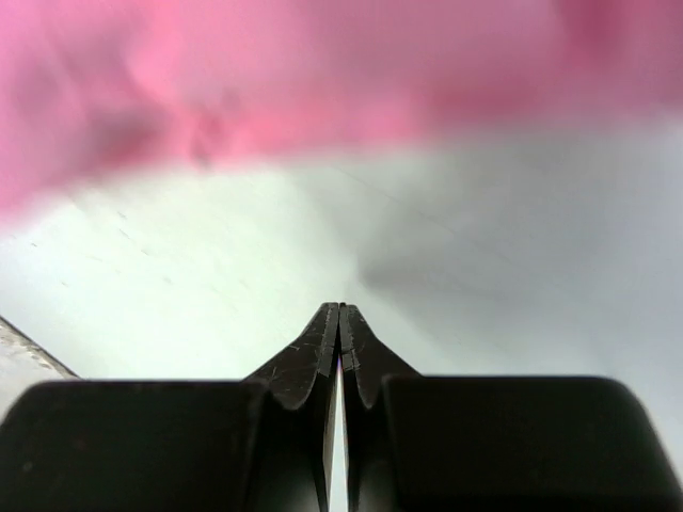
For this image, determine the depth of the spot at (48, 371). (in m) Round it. around 0.29 meters
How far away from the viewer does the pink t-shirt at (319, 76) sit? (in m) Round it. around 0.12 meters
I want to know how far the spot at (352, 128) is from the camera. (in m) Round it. around 0.13 meters
